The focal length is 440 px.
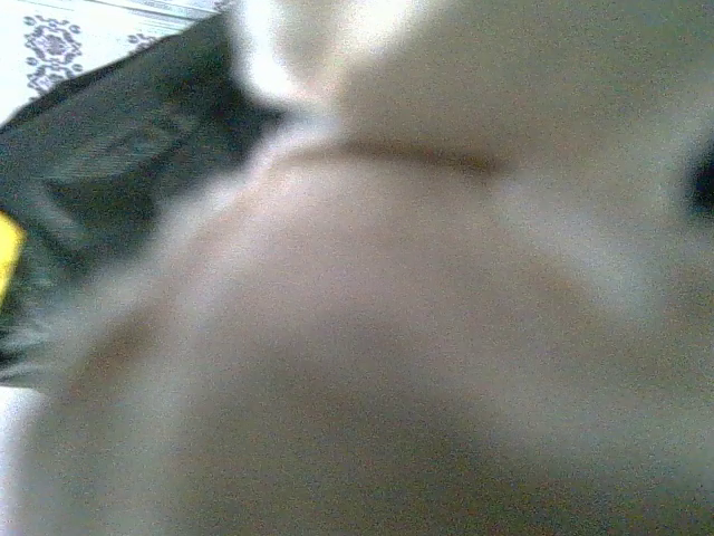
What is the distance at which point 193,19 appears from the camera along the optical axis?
2.399 ft

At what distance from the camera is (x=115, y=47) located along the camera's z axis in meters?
0.684

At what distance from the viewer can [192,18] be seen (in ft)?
2.390

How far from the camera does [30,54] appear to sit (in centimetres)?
63.4
